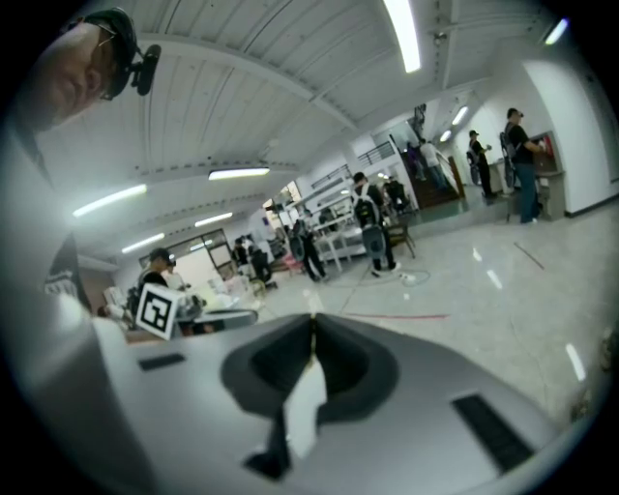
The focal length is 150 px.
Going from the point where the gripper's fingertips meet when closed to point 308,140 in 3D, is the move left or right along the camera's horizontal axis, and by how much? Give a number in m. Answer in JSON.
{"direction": "left", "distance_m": 0.128}

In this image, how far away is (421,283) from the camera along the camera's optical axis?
4.895 feet

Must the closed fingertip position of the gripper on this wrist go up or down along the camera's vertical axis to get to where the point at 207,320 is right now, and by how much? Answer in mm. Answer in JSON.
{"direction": "down", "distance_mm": 64}

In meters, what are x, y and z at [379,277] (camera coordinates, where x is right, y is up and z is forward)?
(1.007, -0.547, 2.073)

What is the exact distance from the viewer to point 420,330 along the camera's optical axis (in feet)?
3.15

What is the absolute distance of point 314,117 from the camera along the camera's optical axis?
210.1cm

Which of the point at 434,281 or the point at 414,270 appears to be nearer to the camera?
the point at 434,281

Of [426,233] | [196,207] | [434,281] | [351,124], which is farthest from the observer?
[196,207]

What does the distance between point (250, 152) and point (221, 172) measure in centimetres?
78.0

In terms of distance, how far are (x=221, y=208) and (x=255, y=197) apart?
118.6 cm

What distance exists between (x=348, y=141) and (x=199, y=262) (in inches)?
242.70

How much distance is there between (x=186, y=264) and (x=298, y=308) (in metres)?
4.90

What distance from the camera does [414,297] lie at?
1355 mm

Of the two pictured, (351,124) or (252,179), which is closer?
(351,124)

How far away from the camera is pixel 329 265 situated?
3621 mm

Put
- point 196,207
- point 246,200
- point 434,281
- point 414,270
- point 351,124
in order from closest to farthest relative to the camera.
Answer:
point 434,281, point 414,270, point 351,124, point 196,207, point 246,200

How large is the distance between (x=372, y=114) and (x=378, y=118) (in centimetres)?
15.3

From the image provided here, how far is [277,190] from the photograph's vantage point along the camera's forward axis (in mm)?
4597

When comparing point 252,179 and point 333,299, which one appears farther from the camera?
point 252,179

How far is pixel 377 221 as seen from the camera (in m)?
1.80

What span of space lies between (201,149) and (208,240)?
396.8cm

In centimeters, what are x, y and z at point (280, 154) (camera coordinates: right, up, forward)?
(-77.8, 201.5, 294.4)

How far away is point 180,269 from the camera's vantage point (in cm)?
410.5

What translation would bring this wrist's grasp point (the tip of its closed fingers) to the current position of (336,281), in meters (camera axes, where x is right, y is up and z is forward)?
(0.411, -0.672, 2.473)

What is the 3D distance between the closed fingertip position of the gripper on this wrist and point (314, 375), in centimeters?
146.6

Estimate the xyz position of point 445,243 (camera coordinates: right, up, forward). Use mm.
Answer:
(2294, -12, 2011)

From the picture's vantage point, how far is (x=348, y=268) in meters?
2.93
